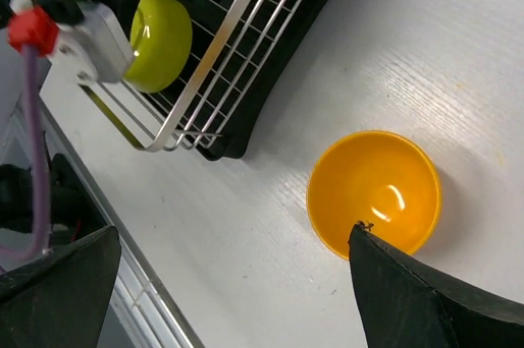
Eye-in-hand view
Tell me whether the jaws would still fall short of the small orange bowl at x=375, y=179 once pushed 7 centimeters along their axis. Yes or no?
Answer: Yes
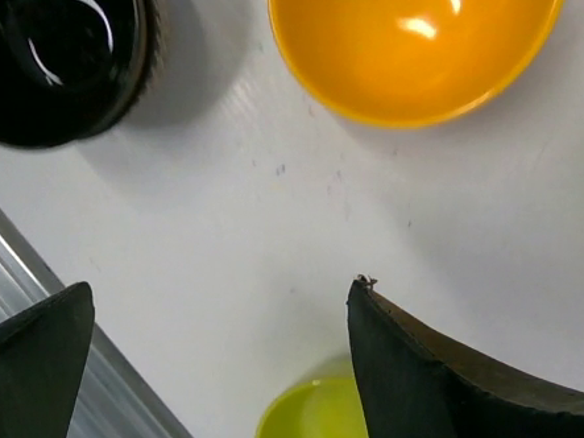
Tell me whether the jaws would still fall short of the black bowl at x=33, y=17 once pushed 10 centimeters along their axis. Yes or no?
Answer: Yes
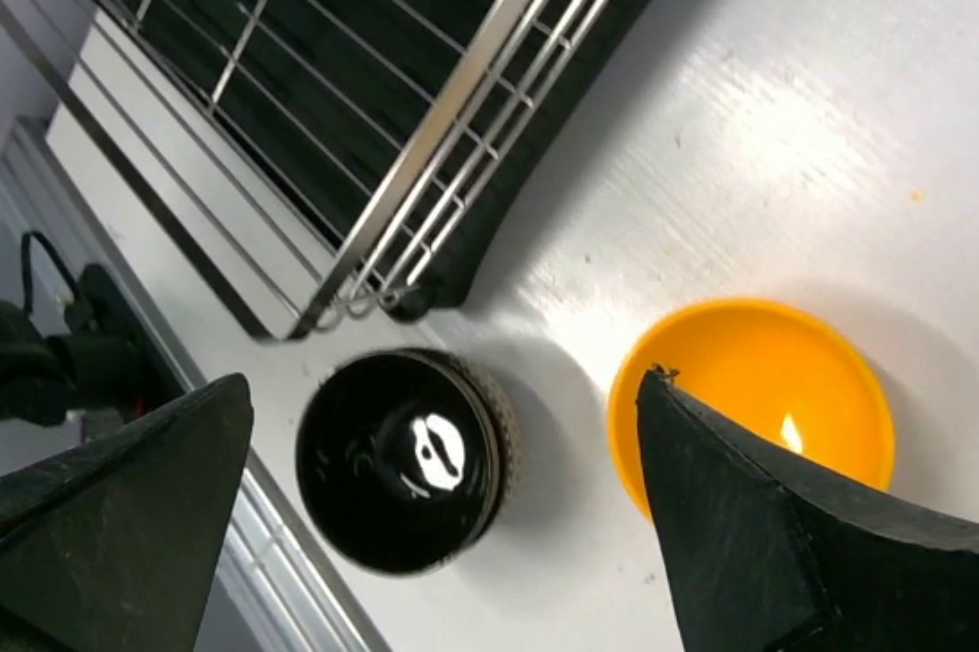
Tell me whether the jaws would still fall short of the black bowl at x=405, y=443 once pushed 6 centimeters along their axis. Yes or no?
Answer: Yes
